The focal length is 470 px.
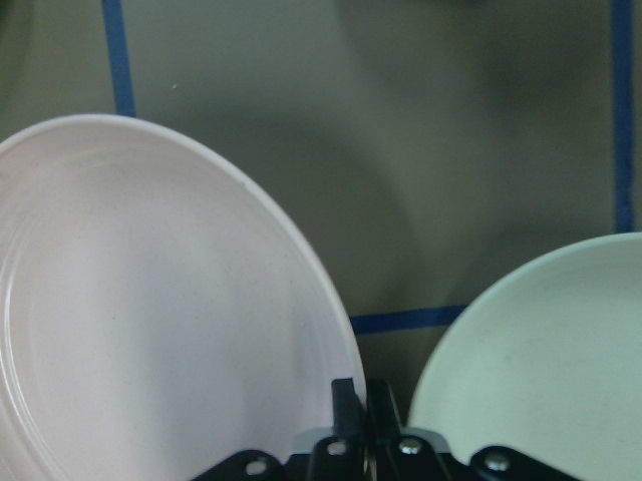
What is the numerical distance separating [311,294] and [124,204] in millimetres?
87

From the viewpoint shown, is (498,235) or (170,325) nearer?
(170,325)

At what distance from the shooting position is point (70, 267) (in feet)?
0.677

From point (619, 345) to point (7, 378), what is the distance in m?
0.283

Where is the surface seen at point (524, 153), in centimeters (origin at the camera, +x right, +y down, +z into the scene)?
(9.1, -4.0, 21.9)

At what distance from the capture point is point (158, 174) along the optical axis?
0.188m

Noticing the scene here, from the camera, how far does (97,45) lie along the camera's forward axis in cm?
22.1

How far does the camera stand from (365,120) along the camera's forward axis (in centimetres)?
22.0

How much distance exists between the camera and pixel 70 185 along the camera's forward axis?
0.632 ft

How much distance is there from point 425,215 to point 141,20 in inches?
6.37

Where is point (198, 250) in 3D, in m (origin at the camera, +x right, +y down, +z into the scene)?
(-0.055, 0.005, 0.198)

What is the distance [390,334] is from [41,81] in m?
0.210

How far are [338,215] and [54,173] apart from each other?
0.122 metres

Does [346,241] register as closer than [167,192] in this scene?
No

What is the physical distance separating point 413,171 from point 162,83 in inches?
4.98

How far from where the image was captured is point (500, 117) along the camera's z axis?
217 mm

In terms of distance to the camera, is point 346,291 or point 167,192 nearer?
point 167,192

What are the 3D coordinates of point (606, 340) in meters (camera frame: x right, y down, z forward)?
(0.129, 0.047, 0.218)

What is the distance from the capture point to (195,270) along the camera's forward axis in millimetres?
199

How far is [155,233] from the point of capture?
0.651ft

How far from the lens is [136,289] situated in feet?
0.668
